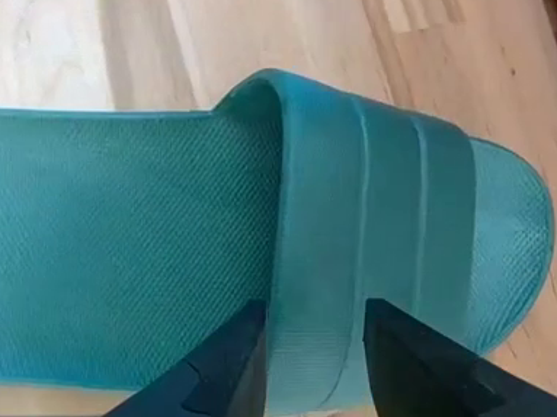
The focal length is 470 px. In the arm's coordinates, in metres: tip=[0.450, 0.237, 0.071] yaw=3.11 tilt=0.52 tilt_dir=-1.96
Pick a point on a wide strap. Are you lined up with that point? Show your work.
Wide strap: at (364, 250)
Where the gripper would land: (311, 316)
Error right in the image ≈ 0.015 m
Error up in the image ≈ 0.017 m
Image right, in the arm's axes = (cos(yaw), sin(yaw)) = (cos(3.11), sin(3.11)) = (-1.000, 0.032)
Image up, in the arm's axes = (-sin(yaw), cos(yaw)) = (-0.032, -1.000)
Move = error right * image right + error up * image up = 0.015 * (-1.000, 0.032) + 0.017 * (-0.032, -1.000) = (-0.016, -0.017) m
New position = tip + move = (0.450, 0.237) + (-0.016, -0.017) = (0.434, 0.220) m
Length of the move = sqrt((-0.016)^2 + (-0.017)^2) = 0.023 m
Lined up (within 0.02 m)? 0.023 >= 0.02, so no
